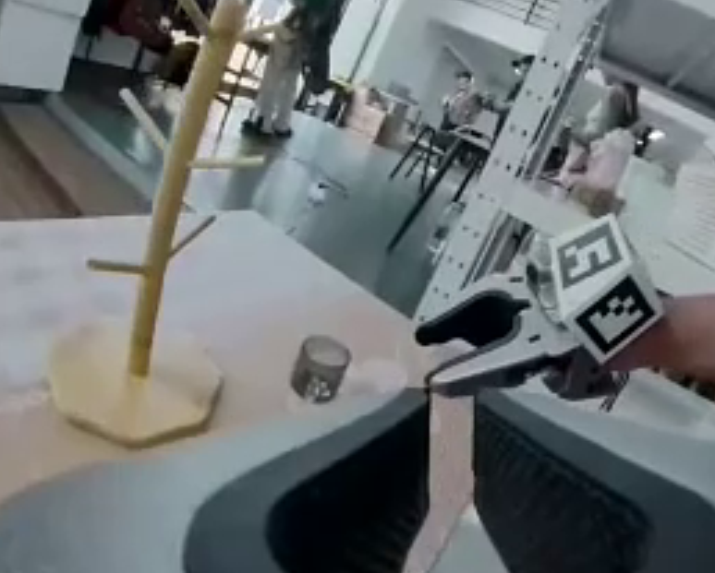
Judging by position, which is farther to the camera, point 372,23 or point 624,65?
point 372,23

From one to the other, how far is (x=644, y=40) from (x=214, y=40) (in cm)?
88.6

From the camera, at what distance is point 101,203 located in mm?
1764

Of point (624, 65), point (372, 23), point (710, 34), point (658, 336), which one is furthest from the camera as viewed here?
point (372, 23)

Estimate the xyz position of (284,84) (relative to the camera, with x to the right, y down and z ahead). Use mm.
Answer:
(-682, -1666, 3331)

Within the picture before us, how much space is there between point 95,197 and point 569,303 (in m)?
2.036

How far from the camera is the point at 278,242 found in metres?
0.762

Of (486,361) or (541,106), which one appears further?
(541,106)

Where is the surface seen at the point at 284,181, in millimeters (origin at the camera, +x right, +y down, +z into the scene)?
(-494, -671, 2731)

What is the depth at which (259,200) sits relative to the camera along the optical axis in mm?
2337

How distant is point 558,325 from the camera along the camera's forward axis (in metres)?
0.295

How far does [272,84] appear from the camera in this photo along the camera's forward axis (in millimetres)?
3324

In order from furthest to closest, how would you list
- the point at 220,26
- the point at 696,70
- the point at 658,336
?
the point at 696,70, the point at 658,336, the point at 220,26

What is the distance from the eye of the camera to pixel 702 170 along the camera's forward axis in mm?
746

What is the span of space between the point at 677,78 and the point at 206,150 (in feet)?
8.866

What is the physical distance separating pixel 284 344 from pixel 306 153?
128.61 inches

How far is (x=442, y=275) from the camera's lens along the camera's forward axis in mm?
701

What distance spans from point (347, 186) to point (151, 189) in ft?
4.902

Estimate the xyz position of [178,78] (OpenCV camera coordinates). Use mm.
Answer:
(-1643, -1720, 3389)

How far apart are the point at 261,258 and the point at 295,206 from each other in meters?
1.824

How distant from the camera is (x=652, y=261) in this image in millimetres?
557

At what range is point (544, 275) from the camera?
31.5 centimetres

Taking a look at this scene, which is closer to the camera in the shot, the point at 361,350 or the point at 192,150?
the point at 192,150
